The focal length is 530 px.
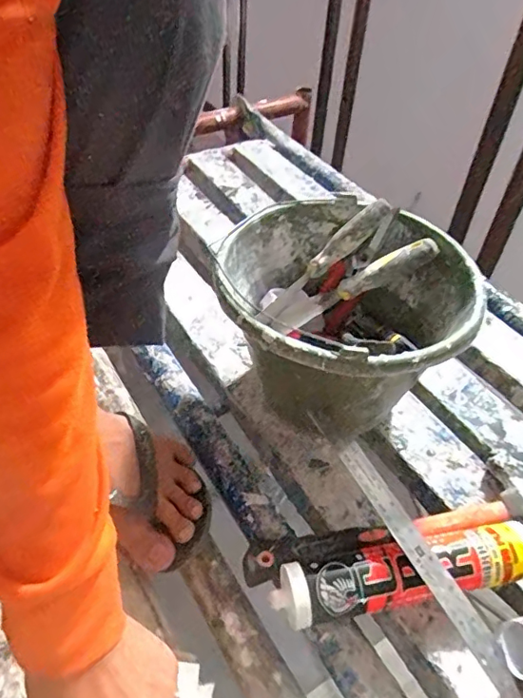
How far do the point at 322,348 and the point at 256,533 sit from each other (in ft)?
0.659

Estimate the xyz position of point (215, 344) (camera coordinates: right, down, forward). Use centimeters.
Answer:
(-5.9, -0.5, 67.6)

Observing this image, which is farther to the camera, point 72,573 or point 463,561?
point 463,561

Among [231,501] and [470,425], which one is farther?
[470,425]

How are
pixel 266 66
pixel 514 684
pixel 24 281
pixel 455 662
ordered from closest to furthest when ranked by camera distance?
pixel 24 281, pixel 514 684, pixel 455 662, pixel 266 66

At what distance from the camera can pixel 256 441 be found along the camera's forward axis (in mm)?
591

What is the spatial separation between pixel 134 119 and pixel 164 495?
33.5cm

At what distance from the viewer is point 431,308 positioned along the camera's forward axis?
0.577m

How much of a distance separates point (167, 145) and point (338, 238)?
293 mm

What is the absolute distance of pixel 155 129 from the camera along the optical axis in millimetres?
301

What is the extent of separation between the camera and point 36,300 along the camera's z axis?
10.18 inches

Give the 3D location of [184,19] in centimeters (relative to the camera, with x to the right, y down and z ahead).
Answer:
(-3.8, -16.4, 26.4)

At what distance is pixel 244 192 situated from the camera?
0.950 metres

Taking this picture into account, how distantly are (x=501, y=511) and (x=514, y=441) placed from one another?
4.44 inches

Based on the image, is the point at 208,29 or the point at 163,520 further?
the point at 163,520

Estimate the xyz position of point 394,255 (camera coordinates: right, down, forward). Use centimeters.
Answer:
(13.9, -9.8, 55.8)

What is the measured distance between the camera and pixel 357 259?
2.027 ft

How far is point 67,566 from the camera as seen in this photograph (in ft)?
1.020

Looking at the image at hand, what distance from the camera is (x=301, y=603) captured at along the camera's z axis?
412 mm

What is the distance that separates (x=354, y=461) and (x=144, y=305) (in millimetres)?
226

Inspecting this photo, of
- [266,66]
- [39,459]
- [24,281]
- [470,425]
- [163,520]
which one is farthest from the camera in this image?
[266,66]

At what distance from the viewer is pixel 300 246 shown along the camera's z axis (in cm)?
62.1

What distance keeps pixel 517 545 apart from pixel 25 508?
1.273 ft
